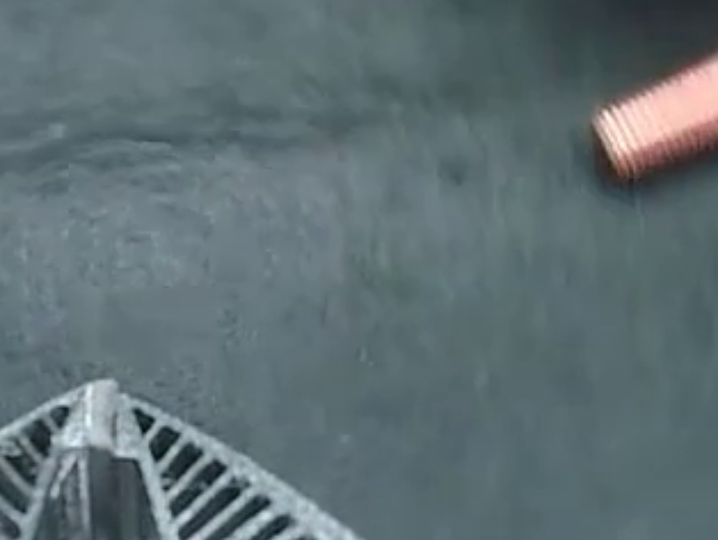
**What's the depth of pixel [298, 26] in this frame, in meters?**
0.210

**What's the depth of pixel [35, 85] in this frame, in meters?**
0.215

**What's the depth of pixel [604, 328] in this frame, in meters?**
0.173

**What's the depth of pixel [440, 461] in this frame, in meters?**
0.168

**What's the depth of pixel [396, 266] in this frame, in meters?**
0.183

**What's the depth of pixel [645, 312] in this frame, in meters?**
0.174

